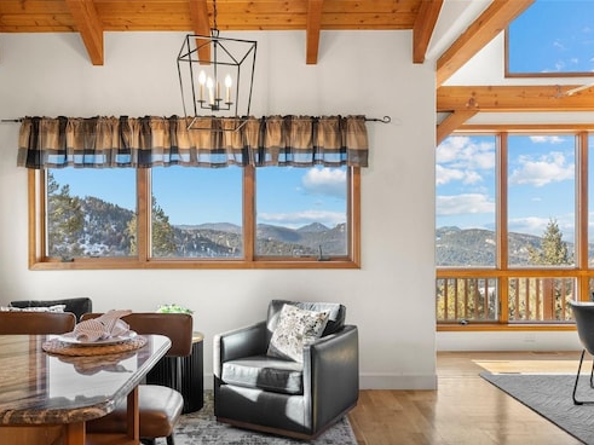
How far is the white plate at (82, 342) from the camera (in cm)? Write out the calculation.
Endpoints: (54, 339), (138, 336)
Real span ~ 27.0 cm
Apparent span = sqrt((138 - 54)**2 + (339 - 336)**2) = 84 px
Focal length ~ 500 px
Distance from the camera = focal length * real span / apparent span = 500 * 27.0 / 84 = 160.7 cm
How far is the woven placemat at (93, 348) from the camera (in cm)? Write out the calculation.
Endpoints: (41, 347), (144, 345)
Real span ~ 32.3 cm
Apparent span = sqrt((144 - 41)**2 + (347 - 345)**2) = 103 px
Distance from the camera = focal length * real span / apparent span = 500 * 32.3 / 103 = 156.8 cm
